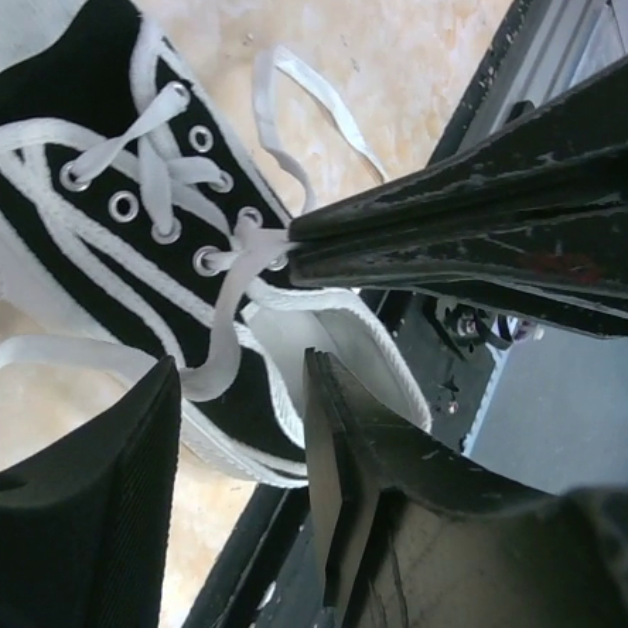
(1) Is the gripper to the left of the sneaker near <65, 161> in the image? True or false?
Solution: false
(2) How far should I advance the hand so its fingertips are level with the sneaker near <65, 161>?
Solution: 0.058 m or so.
